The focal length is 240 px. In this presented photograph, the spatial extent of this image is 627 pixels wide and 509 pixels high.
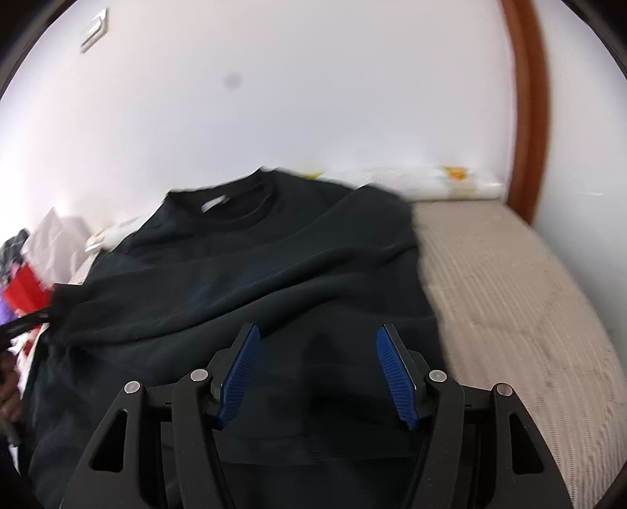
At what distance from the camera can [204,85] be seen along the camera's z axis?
0.269 metres

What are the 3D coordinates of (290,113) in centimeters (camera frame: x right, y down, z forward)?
(-4.0, -22.7, 30.9)

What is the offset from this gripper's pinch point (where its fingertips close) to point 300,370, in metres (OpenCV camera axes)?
(-0.012, 0.029, 0.014)

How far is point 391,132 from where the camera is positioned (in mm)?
325

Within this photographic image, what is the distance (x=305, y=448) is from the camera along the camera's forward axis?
0.363 feet

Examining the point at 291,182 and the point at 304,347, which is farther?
the point at 291,182

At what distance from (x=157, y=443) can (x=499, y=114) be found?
1.839 ft

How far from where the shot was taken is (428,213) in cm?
31.8

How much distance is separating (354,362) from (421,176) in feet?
0.995

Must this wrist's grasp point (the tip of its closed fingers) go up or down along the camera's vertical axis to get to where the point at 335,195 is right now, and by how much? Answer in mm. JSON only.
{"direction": "up", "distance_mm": 129}

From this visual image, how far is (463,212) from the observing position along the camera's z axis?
12.22 inches

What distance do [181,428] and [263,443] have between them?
0.088 meters

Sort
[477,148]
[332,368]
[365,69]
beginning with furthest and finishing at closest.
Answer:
[477,148]
[365,69]
[332,368]

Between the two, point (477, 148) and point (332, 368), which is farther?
point (477, 148)

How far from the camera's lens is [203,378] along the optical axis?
71 mm

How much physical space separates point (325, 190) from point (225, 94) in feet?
0.734

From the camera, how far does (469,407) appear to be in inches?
2.40

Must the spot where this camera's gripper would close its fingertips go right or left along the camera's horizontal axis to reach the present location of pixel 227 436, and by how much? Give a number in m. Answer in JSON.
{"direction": "left", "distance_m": 0.057}

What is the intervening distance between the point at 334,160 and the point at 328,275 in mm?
236

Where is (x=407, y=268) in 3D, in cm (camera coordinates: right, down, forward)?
(8.2, 0.2, 21.0)

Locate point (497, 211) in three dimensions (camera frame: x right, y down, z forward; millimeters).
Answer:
(292, -90, 307)

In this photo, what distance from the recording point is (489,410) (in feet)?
0.187

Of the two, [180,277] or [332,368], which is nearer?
[332,368]

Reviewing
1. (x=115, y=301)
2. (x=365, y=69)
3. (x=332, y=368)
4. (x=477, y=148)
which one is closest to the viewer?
(x=332, y=368)

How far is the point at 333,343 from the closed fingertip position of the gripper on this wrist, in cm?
3.2

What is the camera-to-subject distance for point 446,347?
16.6 centimetres

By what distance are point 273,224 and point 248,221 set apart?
3.7 centimetres
